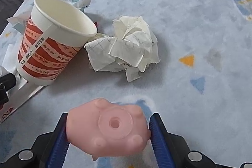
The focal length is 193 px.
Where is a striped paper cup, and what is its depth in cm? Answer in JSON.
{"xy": [53, 46], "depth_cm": 17.0}
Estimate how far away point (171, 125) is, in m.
0.15
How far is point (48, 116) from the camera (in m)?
0.20
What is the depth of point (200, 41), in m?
0.19
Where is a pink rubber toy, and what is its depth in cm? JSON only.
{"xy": [109, 130], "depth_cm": 9.8}
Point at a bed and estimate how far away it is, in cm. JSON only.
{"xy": [249, 55], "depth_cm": 16.0}
